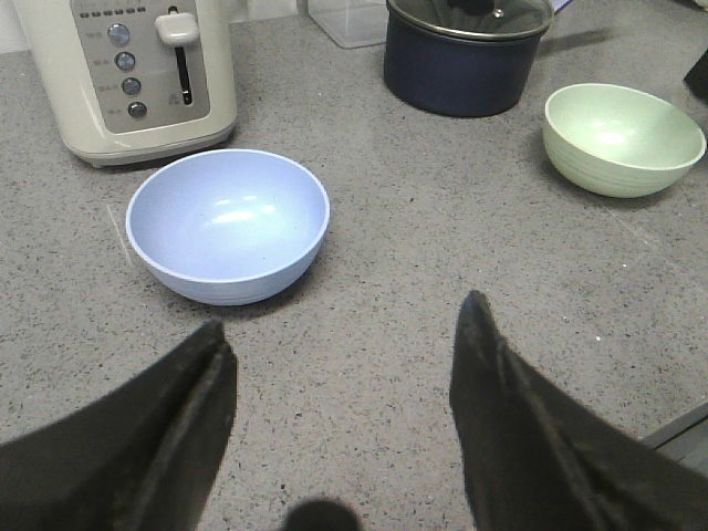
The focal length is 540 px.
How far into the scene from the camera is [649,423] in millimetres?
337

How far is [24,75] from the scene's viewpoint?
0.575 meters

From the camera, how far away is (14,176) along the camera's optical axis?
0.461 meters

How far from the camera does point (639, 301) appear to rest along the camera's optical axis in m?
0.405

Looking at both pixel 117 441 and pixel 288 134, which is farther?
pixel 288 134

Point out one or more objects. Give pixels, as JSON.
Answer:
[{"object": "clear container", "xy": [349, 17]}]

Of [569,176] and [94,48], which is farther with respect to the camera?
[569,176]

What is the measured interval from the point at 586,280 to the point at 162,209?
0.319 meters

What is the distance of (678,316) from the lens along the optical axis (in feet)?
1.304

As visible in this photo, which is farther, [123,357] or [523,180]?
[523,180]

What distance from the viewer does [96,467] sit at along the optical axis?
0.193 feet

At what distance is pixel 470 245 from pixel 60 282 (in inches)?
11.98

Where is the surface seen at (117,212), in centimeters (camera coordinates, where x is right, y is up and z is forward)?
(-18.9, 2.4, 43.9)

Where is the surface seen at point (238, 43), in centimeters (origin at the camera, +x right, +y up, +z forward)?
(-13.9, 23.9, 65.8)

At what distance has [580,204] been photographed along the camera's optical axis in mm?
480

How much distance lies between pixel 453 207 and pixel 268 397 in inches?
9.02

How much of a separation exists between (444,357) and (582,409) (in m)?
0.282

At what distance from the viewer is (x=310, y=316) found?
378 millimetres
